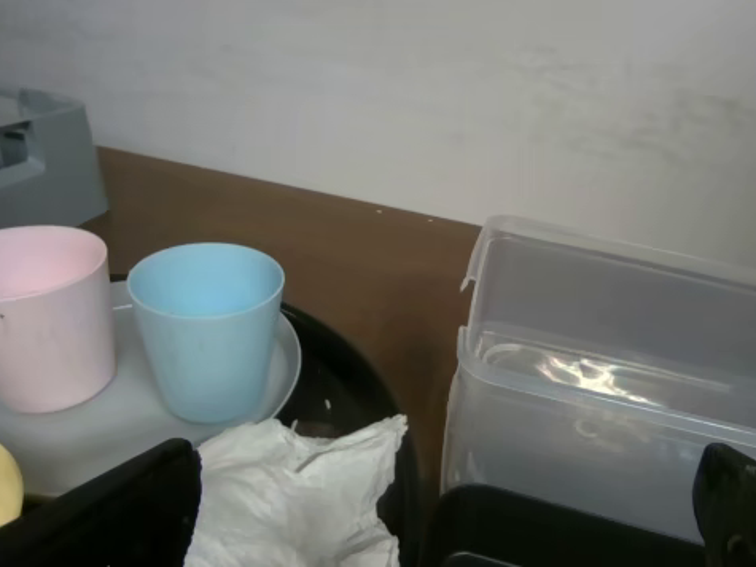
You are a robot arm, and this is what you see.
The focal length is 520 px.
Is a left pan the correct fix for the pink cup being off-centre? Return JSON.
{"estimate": "yes"}
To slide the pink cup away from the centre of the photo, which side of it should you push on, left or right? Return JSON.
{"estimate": "right"}
